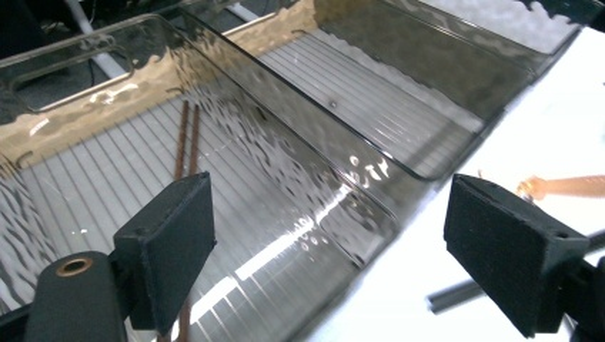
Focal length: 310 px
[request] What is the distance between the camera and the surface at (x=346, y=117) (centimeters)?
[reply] Roughly 30.0 cm.
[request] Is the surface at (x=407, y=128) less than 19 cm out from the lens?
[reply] No.
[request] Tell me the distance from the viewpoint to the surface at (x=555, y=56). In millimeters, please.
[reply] Roughly 246 mm.
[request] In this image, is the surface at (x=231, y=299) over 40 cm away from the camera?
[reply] No.
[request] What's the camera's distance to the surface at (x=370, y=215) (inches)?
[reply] Roughly 6.5 in.
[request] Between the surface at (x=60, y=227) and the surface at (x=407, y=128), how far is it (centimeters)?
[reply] Roughly 29.3 cm.
